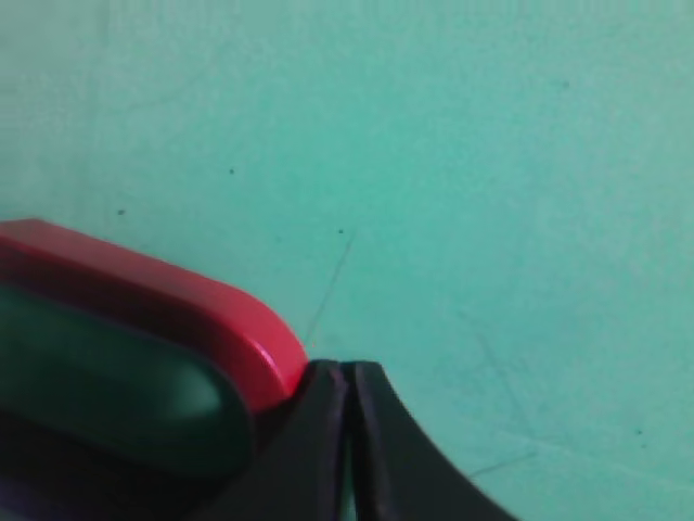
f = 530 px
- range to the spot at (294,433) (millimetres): 84
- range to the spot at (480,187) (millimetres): 115
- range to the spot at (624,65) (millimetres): 108
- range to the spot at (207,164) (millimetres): 124
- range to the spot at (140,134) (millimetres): 125
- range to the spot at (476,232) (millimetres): 117
